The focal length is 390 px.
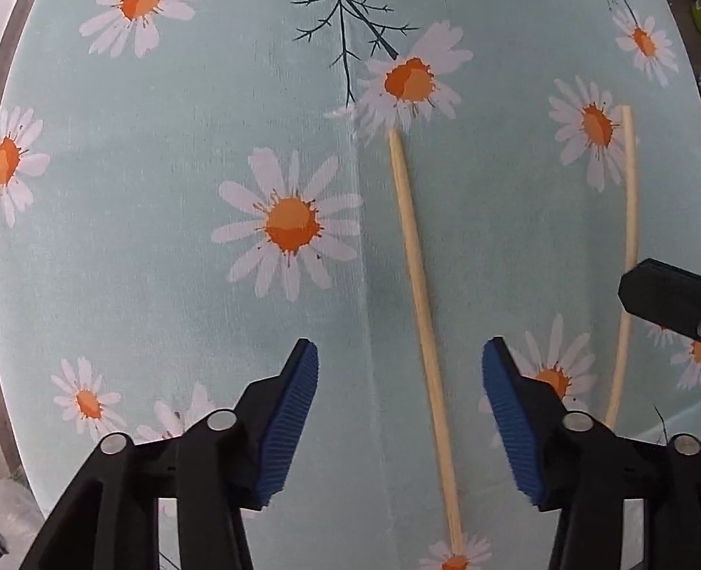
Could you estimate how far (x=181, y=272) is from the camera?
0.443 ft

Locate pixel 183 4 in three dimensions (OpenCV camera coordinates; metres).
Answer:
(-0.080, -0.120, 0.127)

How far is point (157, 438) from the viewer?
0.136m

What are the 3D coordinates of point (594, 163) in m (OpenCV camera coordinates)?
(0.117, -0.058, 0.154)

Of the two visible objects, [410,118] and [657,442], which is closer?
[410,118]

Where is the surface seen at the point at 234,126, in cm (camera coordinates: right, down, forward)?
(-4.6, -5.8, 13.4)

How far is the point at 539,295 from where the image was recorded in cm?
15.3

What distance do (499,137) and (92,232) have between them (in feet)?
0.569

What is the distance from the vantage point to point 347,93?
0.138 metres

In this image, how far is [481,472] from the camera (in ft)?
0.503

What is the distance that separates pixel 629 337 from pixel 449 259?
0.370ft

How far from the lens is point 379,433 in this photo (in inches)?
5.78

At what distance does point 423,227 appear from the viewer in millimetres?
145

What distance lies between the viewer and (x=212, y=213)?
135 millimetres

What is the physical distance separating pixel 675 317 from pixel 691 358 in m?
0.132

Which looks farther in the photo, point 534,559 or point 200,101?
point 534,559

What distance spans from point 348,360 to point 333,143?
3.21 inches

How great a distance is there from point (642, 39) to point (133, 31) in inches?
11.43

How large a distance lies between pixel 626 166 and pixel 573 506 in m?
0.178

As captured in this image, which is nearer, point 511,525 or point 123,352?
point 123,352

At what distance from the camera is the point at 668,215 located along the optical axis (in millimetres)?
162
